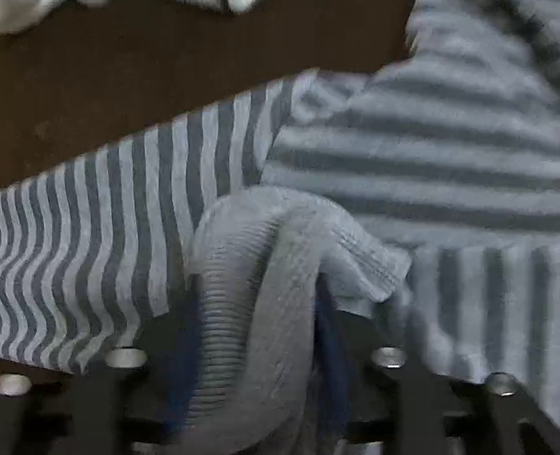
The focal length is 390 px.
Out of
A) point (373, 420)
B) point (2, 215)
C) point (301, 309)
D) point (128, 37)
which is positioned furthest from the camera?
point (128, 37)

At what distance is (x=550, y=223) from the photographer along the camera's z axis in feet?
0.424

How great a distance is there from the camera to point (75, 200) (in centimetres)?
21.2

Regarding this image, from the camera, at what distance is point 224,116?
193 mm

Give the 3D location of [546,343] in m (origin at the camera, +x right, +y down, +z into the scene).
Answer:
(0.098, 0.045, 0.112)

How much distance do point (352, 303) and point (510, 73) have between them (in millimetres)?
130

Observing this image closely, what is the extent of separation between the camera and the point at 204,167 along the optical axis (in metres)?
0.184

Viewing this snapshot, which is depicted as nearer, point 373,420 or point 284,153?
point 373,420

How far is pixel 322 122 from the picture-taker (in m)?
0.158

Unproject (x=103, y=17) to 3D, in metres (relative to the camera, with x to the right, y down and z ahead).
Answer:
(-0.167, -0.197, 0.300)

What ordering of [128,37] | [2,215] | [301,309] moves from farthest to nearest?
[128,37]
[2,215]
[301,309]

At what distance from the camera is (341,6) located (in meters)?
0.216

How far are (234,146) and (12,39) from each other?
0.421 metres

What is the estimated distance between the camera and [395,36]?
0.197m

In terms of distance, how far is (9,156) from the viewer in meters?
0.276

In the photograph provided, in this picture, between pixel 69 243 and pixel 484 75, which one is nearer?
pixel 484 75

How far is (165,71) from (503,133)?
215mm

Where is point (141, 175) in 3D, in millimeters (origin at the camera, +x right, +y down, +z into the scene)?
(-75, -27, 199)

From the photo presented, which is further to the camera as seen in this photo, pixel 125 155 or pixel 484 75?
pixel 125 155

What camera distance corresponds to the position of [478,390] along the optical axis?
2.80 inches

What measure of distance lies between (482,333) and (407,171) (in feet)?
0.232

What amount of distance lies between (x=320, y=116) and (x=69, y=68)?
260 millimetres

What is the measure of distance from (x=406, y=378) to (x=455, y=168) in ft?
0.333
